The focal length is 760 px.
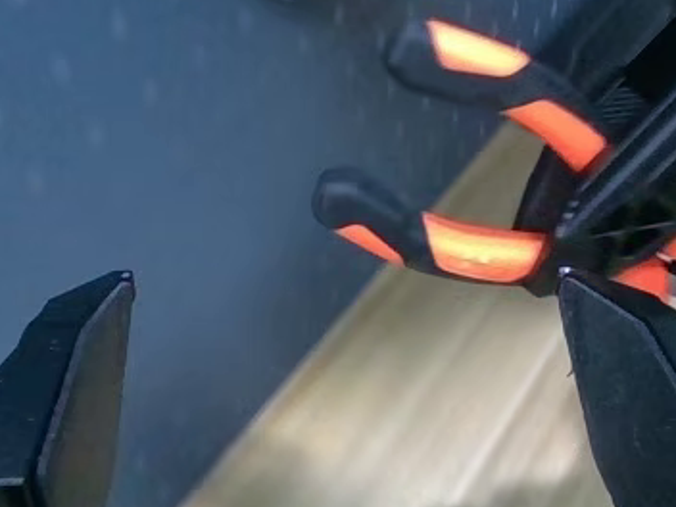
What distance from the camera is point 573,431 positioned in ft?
1.080

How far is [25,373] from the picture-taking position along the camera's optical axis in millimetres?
94

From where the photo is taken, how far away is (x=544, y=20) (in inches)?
18.74

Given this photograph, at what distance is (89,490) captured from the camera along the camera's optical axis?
0.100m

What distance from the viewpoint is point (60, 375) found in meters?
0.094

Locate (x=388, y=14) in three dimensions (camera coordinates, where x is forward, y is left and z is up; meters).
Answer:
(0.350, -0.023, 0.109)

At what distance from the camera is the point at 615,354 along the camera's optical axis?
0.361 feet

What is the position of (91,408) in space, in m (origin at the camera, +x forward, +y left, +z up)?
(0.102, 0.034, -0.021)

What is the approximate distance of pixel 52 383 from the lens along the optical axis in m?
0.093

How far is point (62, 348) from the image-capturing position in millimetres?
99

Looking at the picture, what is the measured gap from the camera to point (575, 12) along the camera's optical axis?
510mm
